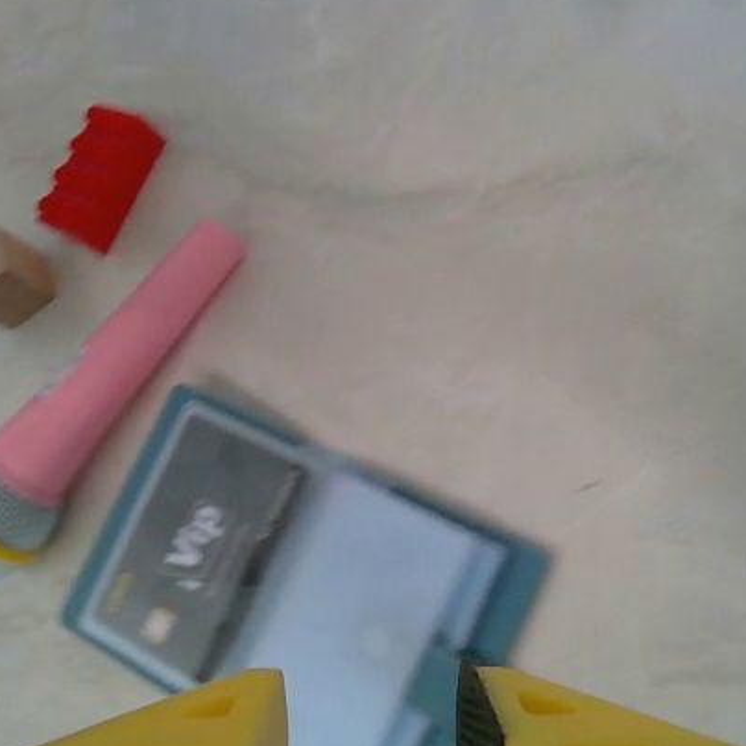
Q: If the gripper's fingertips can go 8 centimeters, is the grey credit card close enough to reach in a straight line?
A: No.
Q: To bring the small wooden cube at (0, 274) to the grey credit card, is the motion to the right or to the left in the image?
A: right
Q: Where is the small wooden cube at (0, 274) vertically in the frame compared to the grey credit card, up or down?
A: up
